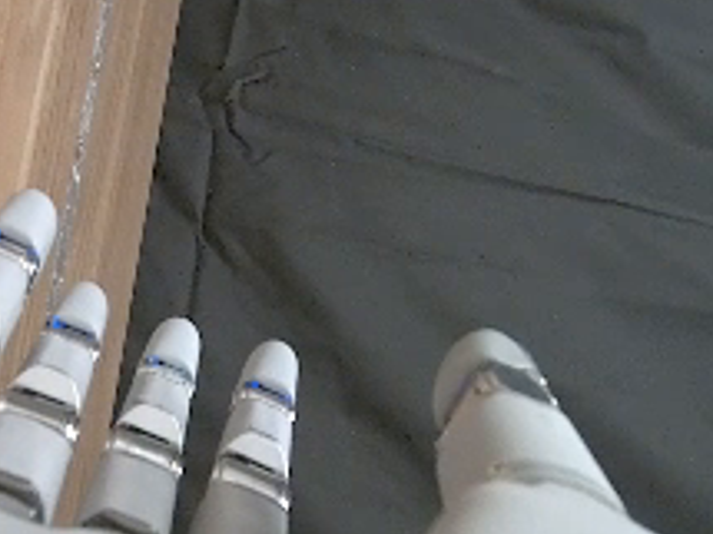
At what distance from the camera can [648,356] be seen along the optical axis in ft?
2.378

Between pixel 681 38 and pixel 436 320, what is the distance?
1.192ft

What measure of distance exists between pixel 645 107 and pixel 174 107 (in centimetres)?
44.0

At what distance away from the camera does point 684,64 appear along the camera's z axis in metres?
0.819

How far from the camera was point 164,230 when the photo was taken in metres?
0.640

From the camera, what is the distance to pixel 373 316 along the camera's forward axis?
65.9 cm

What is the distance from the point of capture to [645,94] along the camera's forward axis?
0.798 meters

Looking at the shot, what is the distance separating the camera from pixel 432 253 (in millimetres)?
692

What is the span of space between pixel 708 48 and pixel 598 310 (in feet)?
0.898

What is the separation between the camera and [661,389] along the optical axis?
0.720m

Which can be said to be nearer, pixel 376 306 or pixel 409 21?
pixel 376 306

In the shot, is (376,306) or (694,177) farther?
(694,177)

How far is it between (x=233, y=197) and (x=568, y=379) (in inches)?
12.84

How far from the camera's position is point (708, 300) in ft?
2.488

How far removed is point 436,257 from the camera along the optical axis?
0.692 metres

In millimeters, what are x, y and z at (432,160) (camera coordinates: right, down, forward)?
(60, -85, 718)

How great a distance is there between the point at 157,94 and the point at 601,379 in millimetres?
448

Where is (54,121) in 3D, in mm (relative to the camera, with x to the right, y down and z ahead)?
(-132, -59, 309)

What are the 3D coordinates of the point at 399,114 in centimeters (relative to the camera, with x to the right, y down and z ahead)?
(3.0, -12.5, 72.3)

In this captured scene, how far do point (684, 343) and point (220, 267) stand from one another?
0.416 m
